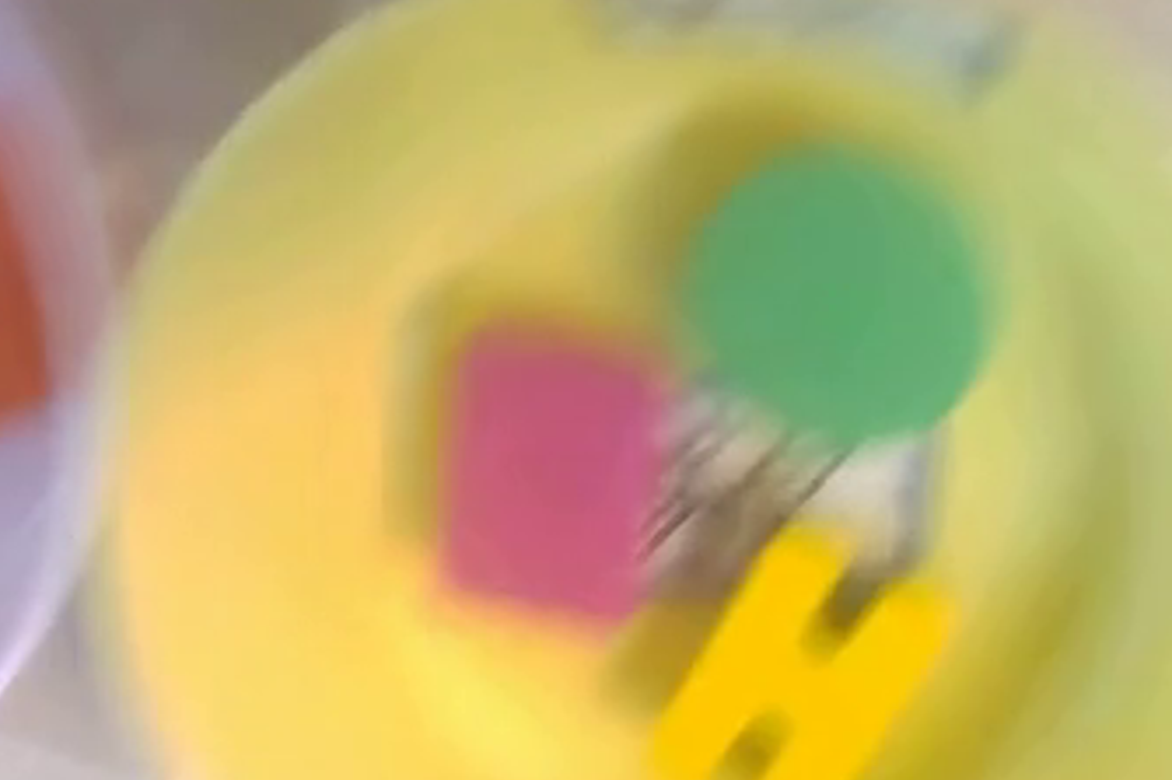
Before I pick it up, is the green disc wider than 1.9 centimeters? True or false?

True

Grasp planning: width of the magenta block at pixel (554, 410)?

I'd estimate 2.4 centimeters.

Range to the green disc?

I'd estimate 22.6 centimeters.

